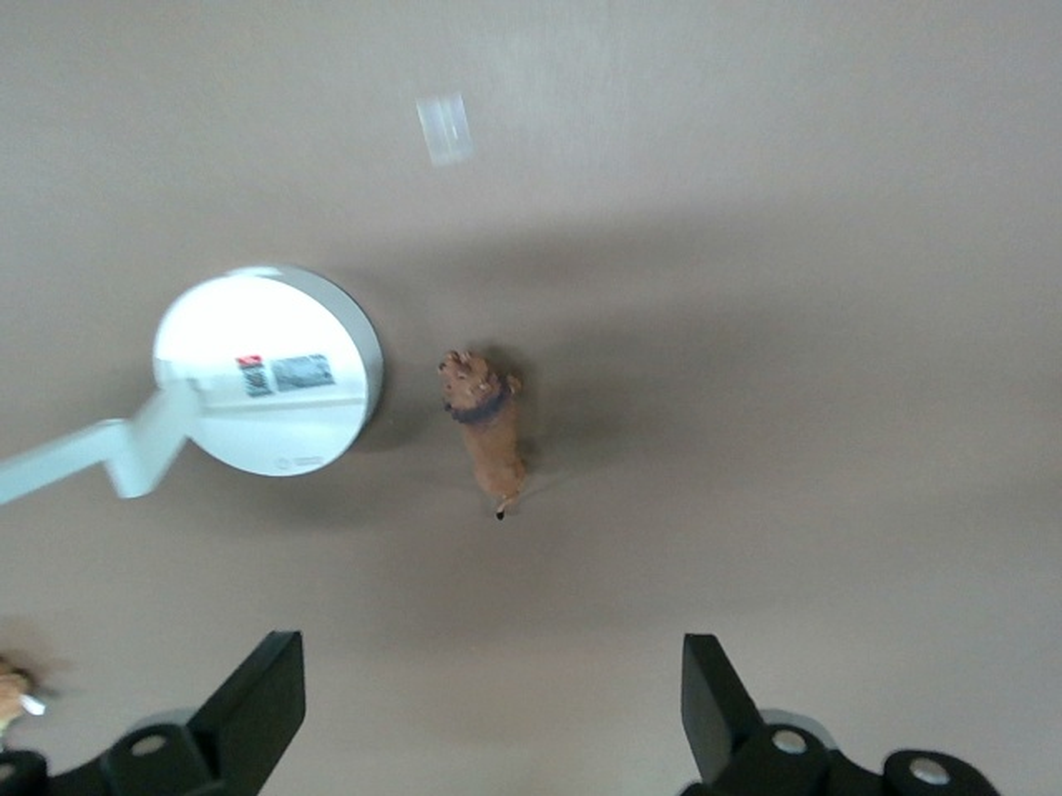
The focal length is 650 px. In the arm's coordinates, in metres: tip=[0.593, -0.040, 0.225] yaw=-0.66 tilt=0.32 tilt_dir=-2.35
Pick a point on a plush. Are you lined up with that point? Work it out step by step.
Plush: at (477, 393)
Where the gripper would land: (532, 355)
Gap right in the picture ≈ -0.023 m
Gap up in the picture ≈ 0.005 m (as if seen from straight overhead; perspective puts the point's pixel below the landing spot)
Picture right, in the arm's axes = (cos(yaw), sin(yaw)) = (cos(-0.66), sin(-0.66)) = (0.790, -0.613)
Picture up, in the arm's axes = (-sin(yaw), cos(yaw)) = (0.613, 0.790)
Move = gap right × picture right + gap up × picture up = -0.023 × (0.790, -0.613) + 0.005 × (0.613, 0.790) = (-0.015, 0.018) m
New position = tip + move = (0.593, -0.040) + (-0.015, 0.018) = (0.578, -0.022) m
Distance to move = √((-0.015)² + 0.018²) = 0.023 m
Lined up (within 0.02 m)? 0.023 ≥ 0.02, so no
